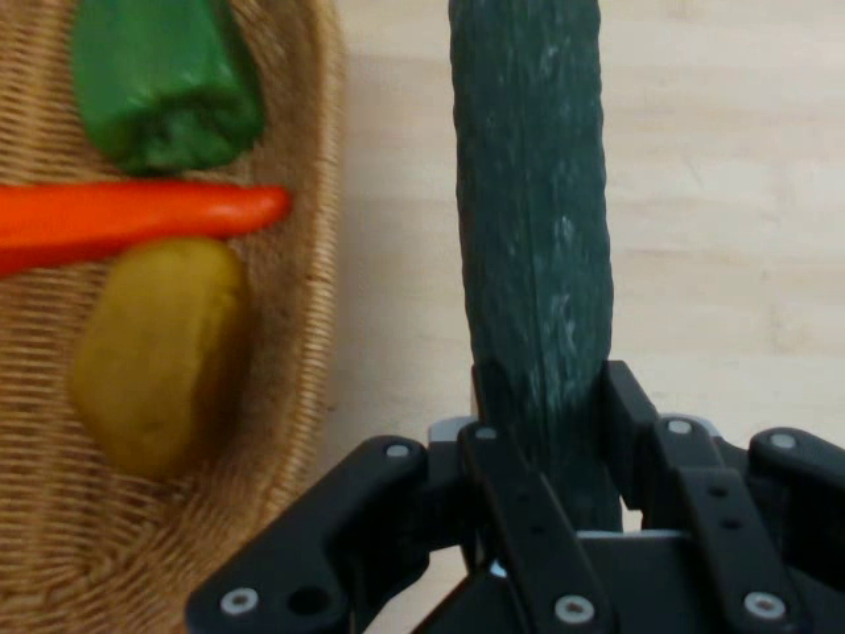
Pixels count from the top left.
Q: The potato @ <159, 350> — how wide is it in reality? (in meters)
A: Roughly 0.059 meters.
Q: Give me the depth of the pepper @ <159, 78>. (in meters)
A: Roughly 0.300 meters.
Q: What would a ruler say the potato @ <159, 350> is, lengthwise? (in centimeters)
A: Roughly 9.0 centimeters.
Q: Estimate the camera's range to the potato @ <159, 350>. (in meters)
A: Roughly 0.283 meters.
